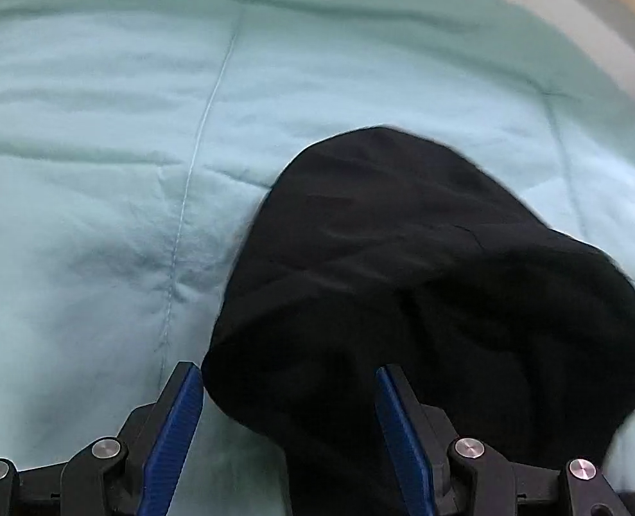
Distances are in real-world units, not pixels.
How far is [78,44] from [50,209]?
0.130m

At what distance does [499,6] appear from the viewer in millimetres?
382

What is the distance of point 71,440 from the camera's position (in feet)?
0.415

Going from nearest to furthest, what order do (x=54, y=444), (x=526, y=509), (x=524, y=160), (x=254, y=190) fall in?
1. (x=526, y=509)
2. (x=54, y=444)
3. (x=254, y=190)
4. (x=524, y=160)

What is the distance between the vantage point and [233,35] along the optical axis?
25.4 centimetres

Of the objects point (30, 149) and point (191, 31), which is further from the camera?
point (191, 31)

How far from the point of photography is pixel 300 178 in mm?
205

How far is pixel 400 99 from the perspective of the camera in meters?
0.286

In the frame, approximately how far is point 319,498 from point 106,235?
0.509 ft

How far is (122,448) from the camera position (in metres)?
0.068

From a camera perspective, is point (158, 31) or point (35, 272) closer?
point (35, 272)

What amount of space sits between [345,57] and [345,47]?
15 millimetres

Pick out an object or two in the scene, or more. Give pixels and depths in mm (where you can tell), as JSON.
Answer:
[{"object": "big pale green quilted blanket", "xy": [44, 162], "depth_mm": 166}, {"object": "black hooded jacket", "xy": [429, 291]}]

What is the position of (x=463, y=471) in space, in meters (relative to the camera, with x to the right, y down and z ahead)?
(0.029, 0.042, 0.066)

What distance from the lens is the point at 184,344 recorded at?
0.535ft

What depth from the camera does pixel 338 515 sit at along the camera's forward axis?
0.494ft

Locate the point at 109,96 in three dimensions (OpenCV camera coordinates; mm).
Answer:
(-121, -95, 196)

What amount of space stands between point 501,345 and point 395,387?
112 mm
